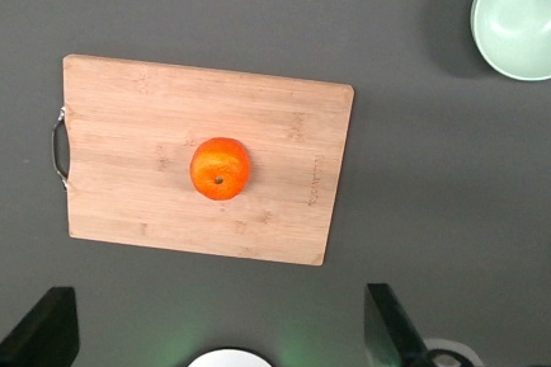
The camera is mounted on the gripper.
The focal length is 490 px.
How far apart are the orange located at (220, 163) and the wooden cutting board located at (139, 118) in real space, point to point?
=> Approx. 11.8 cm.
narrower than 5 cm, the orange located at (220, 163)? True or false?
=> False.
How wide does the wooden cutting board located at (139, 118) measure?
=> Approx. 32.6 cm.
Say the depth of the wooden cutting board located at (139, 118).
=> Approx. 57.7 cm.
